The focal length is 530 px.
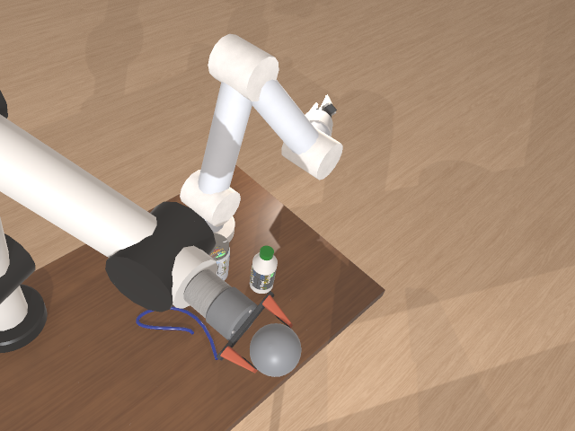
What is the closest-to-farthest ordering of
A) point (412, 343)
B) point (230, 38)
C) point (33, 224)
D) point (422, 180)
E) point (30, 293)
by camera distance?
point (230, 38) → point (30, 293) → point (412, 343) → point (33, 224) → point (422, 180)

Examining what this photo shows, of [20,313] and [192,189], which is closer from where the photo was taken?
[20,313]

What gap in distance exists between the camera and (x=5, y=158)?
2.134 feet

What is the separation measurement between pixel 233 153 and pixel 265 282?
287 mm

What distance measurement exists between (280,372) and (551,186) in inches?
95.92

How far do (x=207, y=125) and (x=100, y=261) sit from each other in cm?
154.2

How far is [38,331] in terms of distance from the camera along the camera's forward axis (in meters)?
1.044

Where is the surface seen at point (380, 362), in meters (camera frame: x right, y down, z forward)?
(0.329, 0.519, 1.886)

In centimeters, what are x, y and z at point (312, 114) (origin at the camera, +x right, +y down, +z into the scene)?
(5.7, -23.4, 123.5)

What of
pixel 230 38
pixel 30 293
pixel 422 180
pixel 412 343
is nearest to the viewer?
pixel 230 38

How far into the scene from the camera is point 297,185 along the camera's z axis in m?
2.432

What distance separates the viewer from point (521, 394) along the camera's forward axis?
6.156 feet

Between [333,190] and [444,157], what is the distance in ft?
2.202

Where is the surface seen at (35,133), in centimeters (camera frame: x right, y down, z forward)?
(-114.6, -37.4, 242.7)

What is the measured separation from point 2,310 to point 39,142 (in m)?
0.437

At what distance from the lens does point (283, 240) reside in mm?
1303

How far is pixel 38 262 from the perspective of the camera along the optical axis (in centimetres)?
197.0

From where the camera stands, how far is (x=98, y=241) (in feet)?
2.310

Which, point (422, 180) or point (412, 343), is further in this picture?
point (422, 180)

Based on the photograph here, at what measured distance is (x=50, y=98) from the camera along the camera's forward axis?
8.550 feet

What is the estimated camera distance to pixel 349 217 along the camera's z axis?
2340 mm

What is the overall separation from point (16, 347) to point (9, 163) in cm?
51.3

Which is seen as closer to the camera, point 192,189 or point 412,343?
point 192,189
